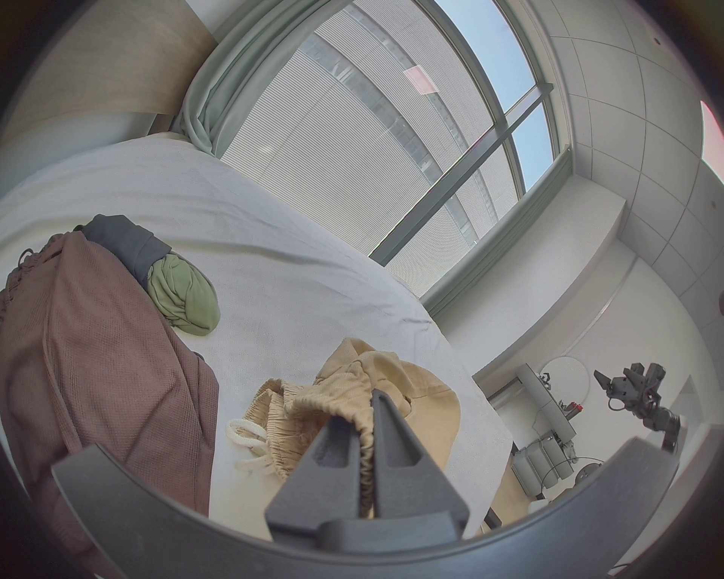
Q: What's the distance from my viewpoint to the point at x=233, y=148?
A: 79.0 centimeters.
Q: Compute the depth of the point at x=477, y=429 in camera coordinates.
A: 57.7 centimeters.
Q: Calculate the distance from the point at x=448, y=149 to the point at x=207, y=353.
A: 176.0 centimeters.
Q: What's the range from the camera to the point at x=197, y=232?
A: 33.6 centimeters.
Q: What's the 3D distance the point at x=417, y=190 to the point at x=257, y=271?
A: 138.2 centimeters.
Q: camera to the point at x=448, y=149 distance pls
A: 121.4 centimeters.
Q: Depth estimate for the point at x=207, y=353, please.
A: 21.9 centimeters.
